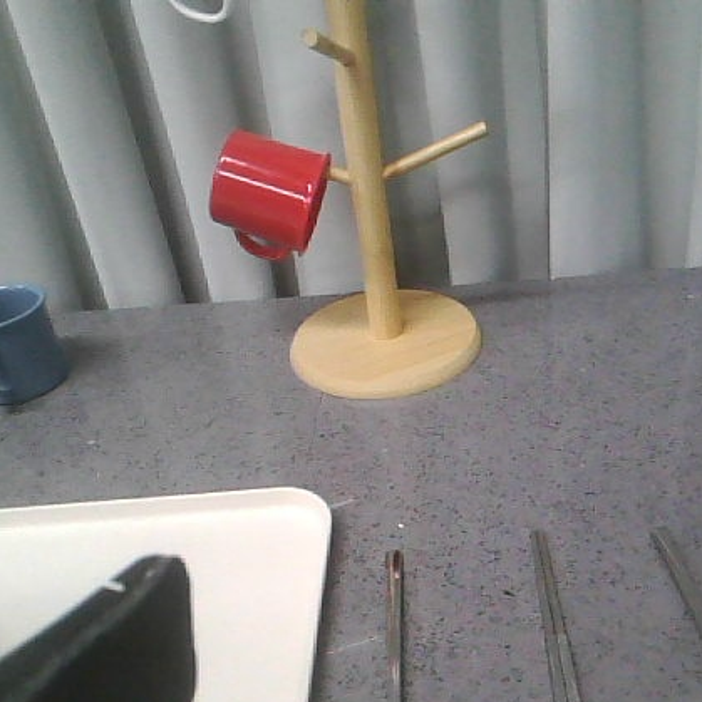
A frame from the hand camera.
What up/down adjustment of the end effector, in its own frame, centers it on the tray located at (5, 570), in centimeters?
Down: 19.2 cm
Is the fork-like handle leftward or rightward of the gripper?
Left
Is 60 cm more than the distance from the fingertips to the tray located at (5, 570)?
Yes
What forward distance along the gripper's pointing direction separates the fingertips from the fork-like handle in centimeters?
29.8 cm
